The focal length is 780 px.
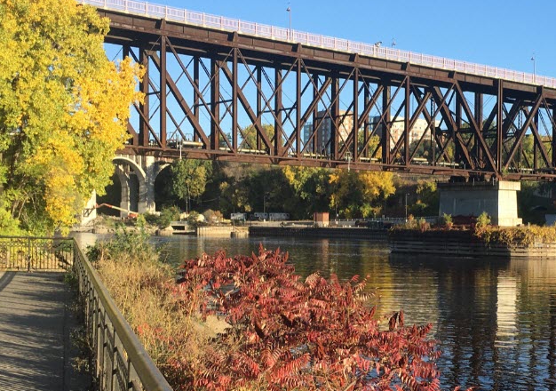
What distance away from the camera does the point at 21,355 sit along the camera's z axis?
1319 centimetres

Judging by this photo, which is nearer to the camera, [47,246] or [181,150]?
[47,246]

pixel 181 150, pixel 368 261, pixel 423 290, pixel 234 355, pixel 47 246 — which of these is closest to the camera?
pixel 234 355

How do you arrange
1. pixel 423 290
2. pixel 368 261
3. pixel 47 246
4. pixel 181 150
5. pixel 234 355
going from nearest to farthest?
pixel 234 355, pixel 47 246, pixel 423 290, pixel 181 150, pixel 368 261

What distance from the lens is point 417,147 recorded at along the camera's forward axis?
70222 millimetres

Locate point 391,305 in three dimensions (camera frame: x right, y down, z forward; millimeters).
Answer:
(5032, 4873, 34517)

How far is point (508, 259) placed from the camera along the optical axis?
7039 cm

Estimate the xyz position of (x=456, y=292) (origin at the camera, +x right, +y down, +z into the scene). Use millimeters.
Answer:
(9363, 5115, 40700)

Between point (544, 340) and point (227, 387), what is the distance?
17223 mm

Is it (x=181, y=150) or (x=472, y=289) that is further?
(x=181, y=150)

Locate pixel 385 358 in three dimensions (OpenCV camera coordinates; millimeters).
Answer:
(1674, 2549, 12160)

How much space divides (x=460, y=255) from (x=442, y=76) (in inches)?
680

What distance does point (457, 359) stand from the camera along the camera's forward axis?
21984mm

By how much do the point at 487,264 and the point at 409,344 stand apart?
55002 millimetres

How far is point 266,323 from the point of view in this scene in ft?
43.4

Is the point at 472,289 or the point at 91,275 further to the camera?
the point at 472,289

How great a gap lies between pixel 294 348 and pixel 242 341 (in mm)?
1039

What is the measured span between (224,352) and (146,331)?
140cm

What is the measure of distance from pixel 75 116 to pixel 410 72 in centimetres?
4095

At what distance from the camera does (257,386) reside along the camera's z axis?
1244cm

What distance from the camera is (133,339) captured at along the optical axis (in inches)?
257

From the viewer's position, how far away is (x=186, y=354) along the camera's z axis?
1308 cm

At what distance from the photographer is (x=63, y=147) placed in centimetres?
3629
